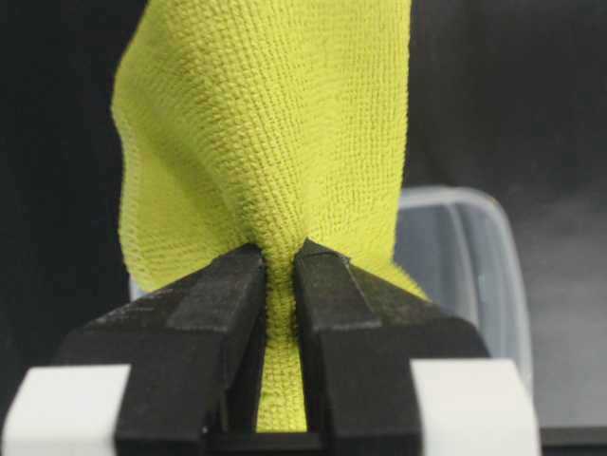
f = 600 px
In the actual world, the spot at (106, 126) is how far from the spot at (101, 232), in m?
It comes to 0.063 metres.
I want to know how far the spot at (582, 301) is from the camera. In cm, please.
Somewhere near 38.2 centimetres.
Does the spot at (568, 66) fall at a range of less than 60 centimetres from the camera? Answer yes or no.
yes
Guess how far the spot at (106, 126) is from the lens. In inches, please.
I'd say 14.0 inches.
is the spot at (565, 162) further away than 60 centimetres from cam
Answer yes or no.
no
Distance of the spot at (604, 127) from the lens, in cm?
I'd say 35.7 centimetres.
